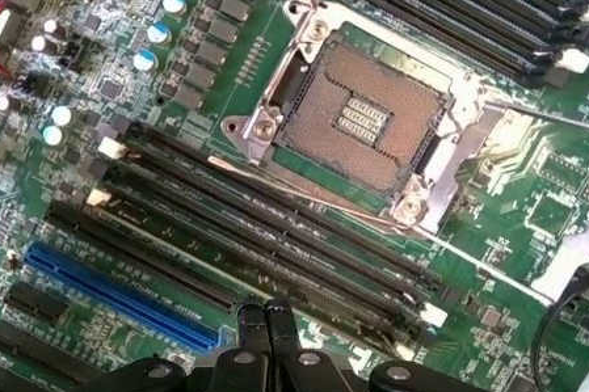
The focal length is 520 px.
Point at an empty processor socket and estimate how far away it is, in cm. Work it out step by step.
Pixel: (365, 117)
Edges: (303, 88), (424, 150)
Size in the image = sqrt((424 - 303)^2 + (150 - 88)^2) = 136 px
Actual size ≈ 5.7 cm
Depth = focal length * actual size / size in the image = 520 * 5.7 / 136 = 21.8 cm
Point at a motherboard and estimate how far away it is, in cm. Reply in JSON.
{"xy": [137, 12], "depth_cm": 21.7}
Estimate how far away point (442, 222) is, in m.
0.212
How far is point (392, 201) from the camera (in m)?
0.216
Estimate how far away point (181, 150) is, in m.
0.215
